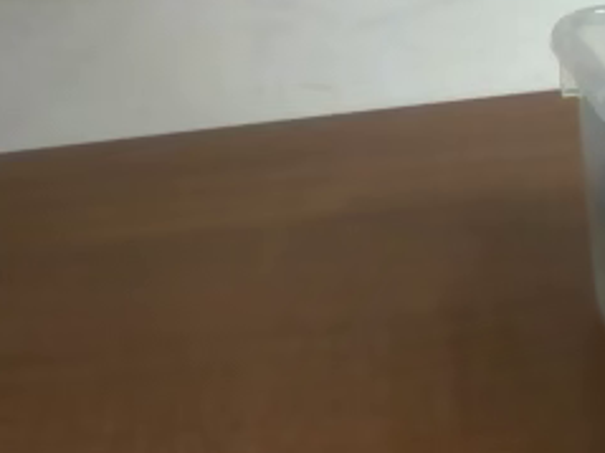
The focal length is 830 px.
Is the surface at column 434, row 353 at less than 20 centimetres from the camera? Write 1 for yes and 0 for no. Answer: 0
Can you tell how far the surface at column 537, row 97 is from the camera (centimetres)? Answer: 59.8
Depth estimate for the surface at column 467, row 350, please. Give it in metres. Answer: 0.372
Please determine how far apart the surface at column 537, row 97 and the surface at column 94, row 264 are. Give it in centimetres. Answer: 33.3
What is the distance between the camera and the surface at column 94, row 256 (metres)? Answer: 0.504
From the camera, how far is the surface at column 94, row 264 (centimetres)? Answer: 49.6
